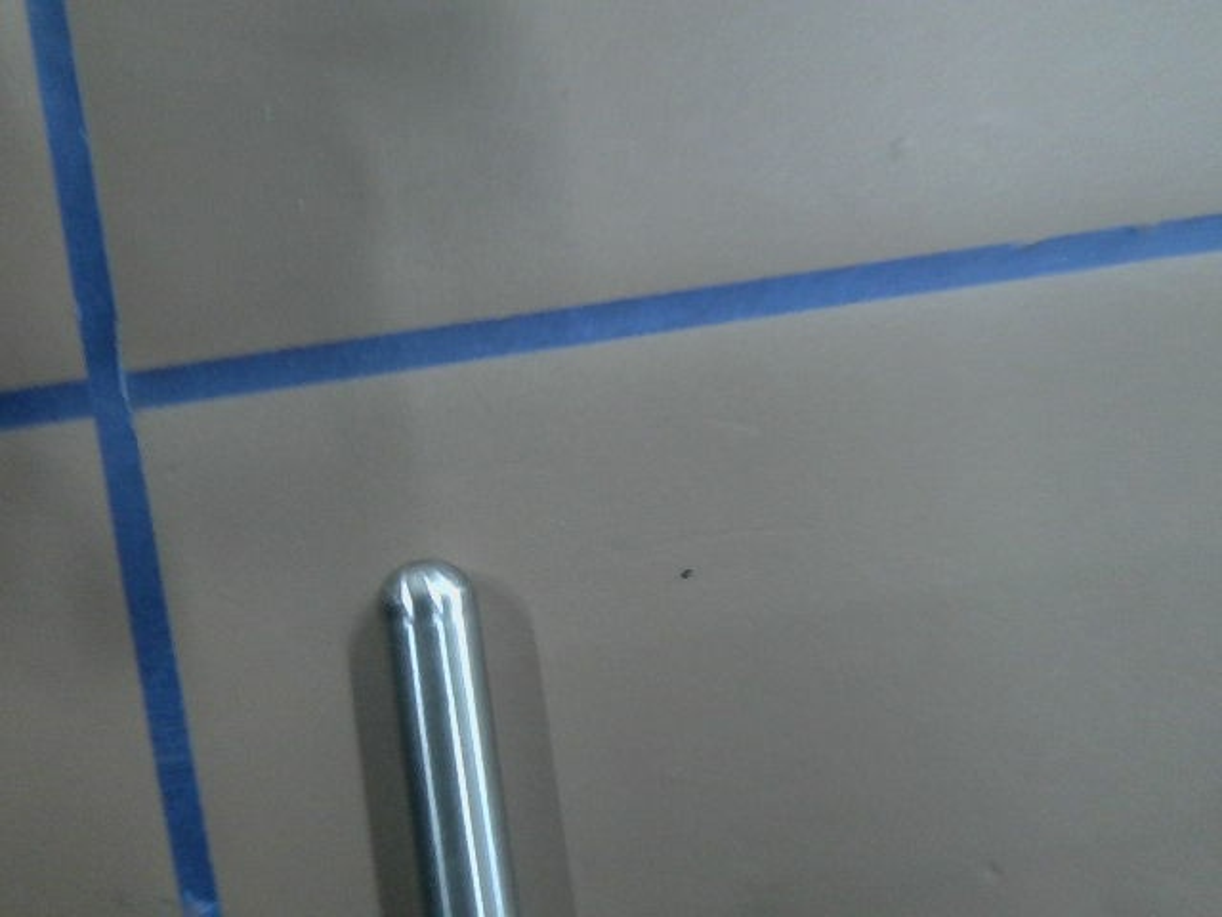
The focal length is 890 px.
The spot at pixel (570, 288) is 0.0 inches above the tabletop.
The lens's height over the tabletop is 8.9 inches.
